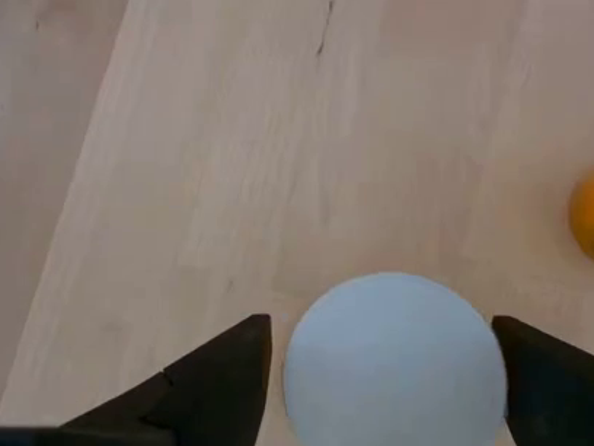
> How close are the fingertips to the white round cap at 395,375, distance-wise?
2.0 cm
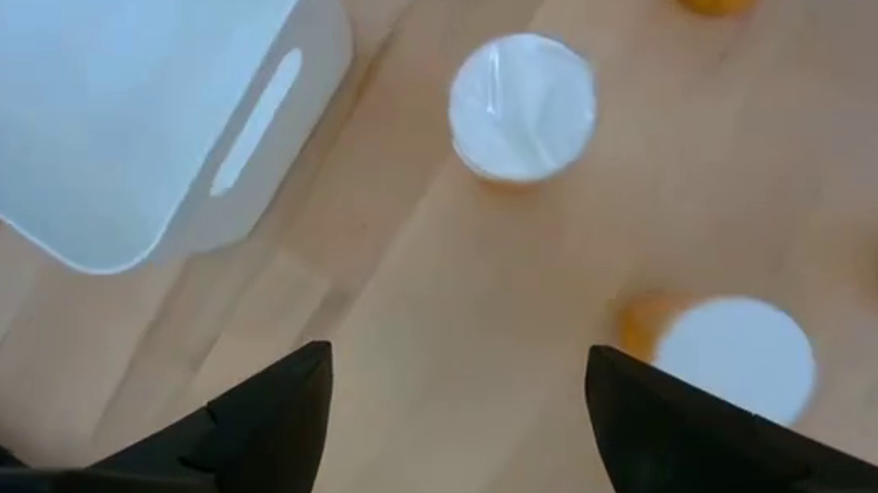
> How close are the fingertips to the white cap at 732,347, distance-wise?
10.0 cm
